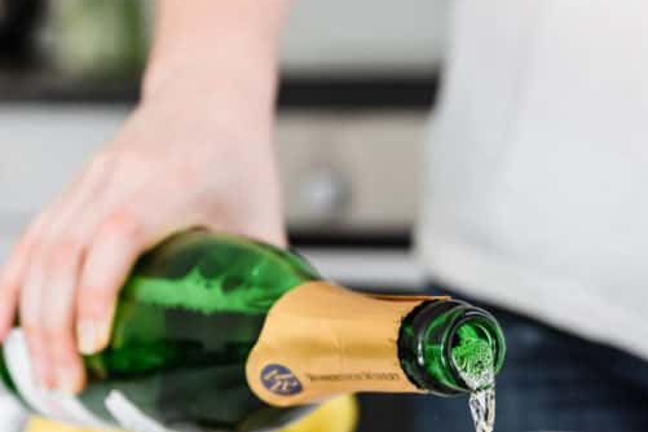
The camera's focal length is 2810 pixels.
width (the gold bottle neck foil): 1.9 in.
